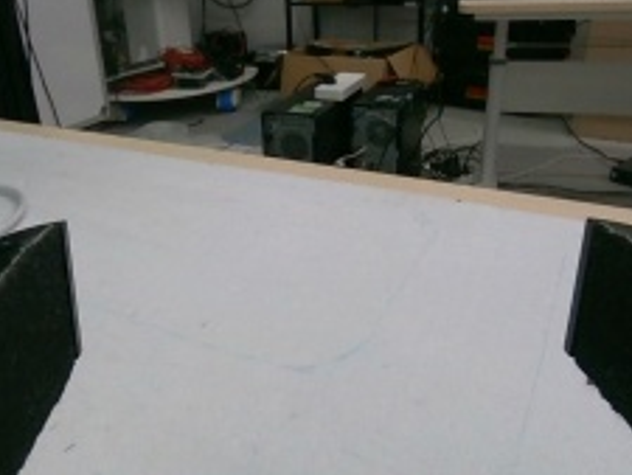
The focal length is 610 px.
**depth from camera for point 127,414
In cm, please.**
23.7 centimetres from the camera.

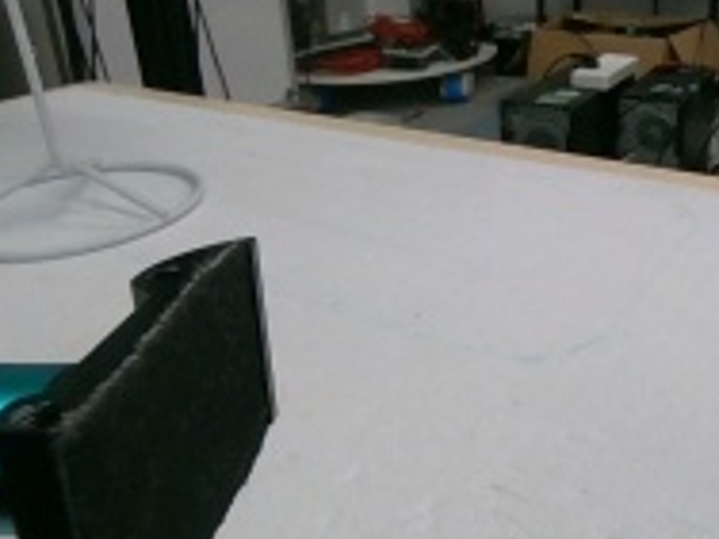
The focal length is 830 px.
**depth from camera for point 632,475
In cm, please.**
24.2 centimetres from the camera.

